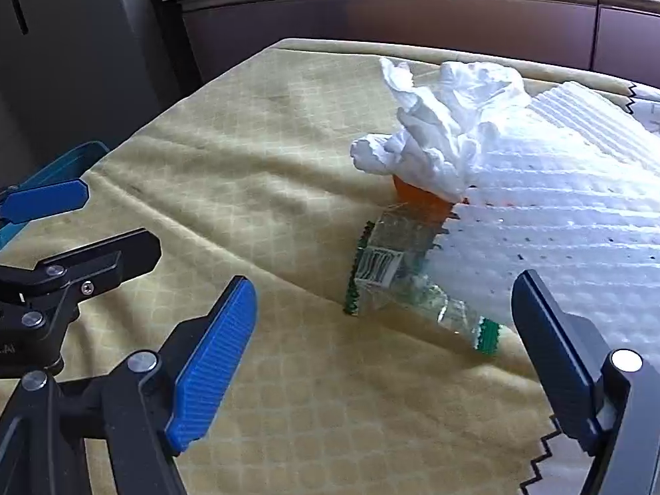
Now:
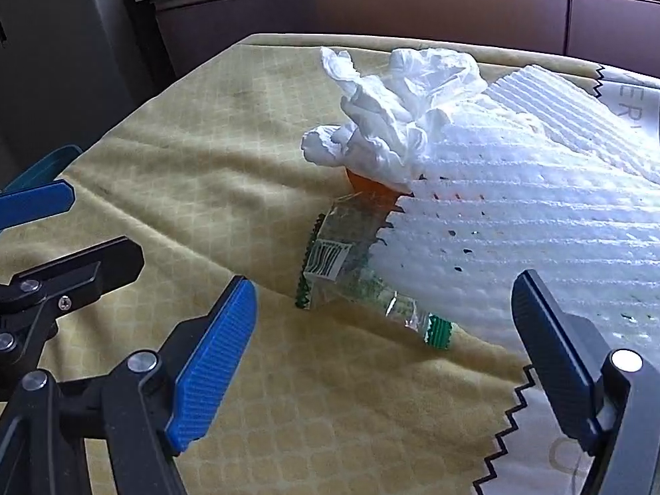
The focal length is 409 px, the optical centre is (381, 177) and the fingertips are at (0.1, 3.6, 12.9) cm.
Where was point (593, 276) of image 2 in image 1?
[642, 280]
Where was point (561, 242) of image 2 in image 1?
[613, 246]
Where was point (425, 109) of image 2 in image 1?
[475, 122]
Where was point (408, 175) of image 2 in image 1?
[461, 185]
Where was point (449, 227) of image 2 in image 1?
[503, 233]
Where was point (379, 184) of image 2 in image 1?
[429, 194]
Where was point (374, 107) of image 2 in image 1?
[431, 119]
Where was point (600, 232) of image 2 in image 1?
[648, 237]
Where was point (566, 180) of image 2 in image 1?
[614, 188]
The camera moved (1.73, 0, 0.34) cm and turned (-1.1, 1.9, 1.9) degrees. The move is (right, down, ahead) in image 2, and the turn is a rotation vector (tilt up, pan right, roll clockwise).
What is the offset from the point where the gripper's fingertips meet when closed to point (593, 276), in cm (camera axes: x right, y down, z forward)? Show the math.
Match in image 1: (642, 280)
Lens distortion: too large to triangulate
Depth by eye ≈ 12.0 cm
Right of the camera ≈ 7.0 cm
Down from the camera ≈ 3.3 cm
From the fingertips = (right, down, depth) − fingertips = (7.0, 3.3, 12.0) − (0.1, 3.6, 12.9) = (6.9, -0.3, -0.9) cm
Between the fingers? no
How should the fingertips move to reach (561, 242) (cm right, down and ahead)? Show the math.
Match in image 1: (613, 246)
Lens distortion: too large to triangulate
Depth by eye ≈ 12.8 cm
Right of the camera ≈ 6.1 cm
Down from the camera ≈ 2.2 cm
From the fingertips = (right, down, depth) − fingertips = (6.1, 2.2, 12.8) − (0.1, 3.6, 12.9) = (6.0, -1.4, -0.1) cm
Between the fingers? no
